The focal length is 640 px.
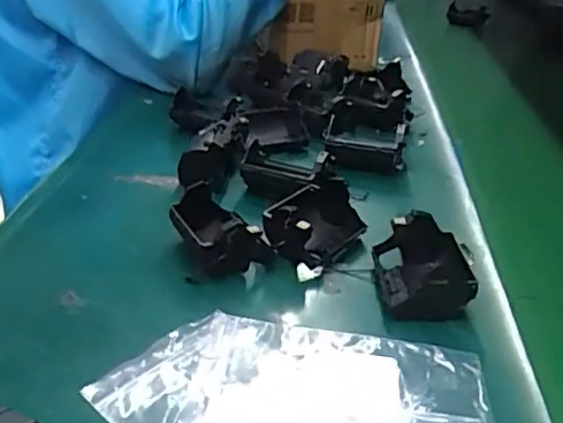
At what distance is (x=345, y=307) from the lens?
398 mm

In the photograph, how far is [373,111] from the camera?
0.672 meters

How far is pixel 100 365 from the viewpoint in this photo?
0.338 meters

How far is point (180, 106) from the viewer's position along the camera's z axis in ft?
2.158

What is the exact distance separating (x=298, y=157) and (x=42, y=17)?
1.461 feet

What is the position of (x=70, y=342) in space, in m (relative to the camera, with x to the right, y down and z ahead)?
(-0.121, 0.075, 0.359)

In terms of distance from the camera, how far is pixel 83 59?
835 millimetres

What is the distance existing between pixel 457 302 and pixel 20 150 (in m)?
0.701

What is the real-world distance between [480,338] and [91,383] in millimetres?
220

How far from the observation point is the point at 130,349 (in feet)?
1.162

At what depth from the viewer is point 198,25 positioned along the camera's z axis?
768mm

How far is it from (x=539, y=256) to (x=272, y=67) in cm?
60.3

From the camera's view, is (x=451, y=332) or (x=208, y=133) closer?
(x=451, y=332)

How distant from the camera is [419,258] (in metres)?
0.445

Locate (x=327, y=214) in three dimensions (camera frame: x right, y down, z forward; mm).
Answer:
(35, 3, 496)

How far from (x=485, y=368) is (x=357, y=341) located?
0.230 ft

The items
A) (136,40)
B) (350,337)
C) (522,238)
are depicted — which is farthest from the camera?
(522,238)

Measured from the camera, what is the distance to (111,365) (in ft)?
1.105

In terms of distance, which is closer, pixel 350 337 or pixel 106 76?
pixel 350 337

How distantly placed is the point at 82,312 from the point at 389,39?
971 millimetres

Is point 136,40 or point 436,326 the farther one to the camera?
point 136,40

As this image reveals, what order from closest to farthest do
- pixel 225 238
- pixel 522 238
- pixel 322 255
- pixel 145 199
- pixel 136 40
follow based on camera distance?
pixel 225 238, pixel 322 255, pixel 145 199, pixel 136 40, pixel 522 238

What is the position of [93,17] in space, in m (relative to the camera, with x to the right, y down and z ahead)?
(-0.234, -0.242, 0.783)
